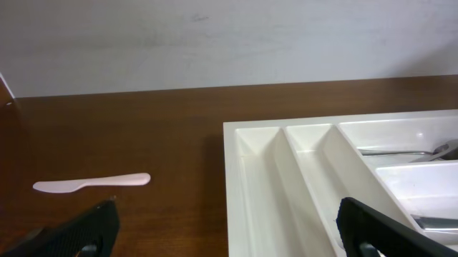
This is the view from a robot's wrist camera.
Suppose the robot is aiming for the white utensil at (139, 178) but is positioned above the spoon at (446, 152) by mistake. To fix this, should it move left or right?

left

Pushing the spoon at (446, 152) from its left side in the image, would it travel toward the edge or the middle of the photo?

the edge

Relative to the white utensil at (139, 178), does the gripper go away from or toward it when sliding slightly left in the camera's view?

toward

